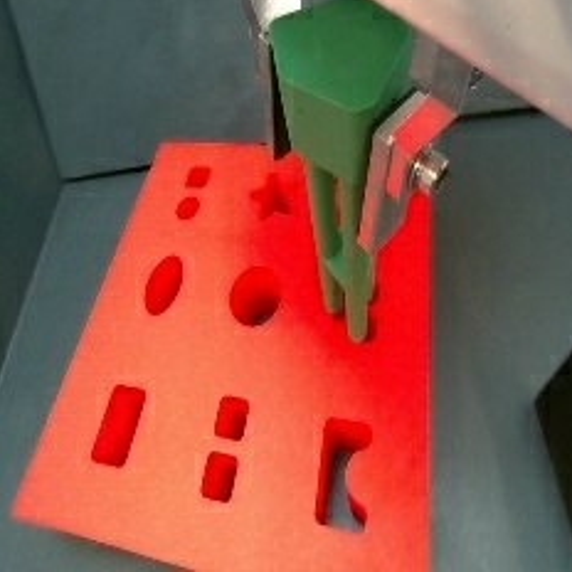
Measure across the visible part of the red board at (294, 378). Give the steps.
Real size ≈ 22.8 cm
Opposite edges: (90, 318), (428, 418)
Size in pixels = sqrt((428 - 90)^2 + (418 - 318)^2) = 352 px
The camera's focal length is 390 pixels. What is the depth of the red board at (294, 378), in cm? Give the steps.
Depth = focal length * real size / size in pixels = 390 * 22.8 / 352 = 25.3 cm
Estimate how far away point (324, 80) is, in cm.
10.8
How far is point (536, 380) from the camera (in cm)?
26.1
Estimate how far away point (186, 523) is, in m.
0.203
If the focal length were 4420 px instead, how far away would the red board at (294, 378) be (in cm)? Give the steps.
Depth = focal length * real size / size in pixels = 4420 * 22.8 / 352 = 286.3 cm
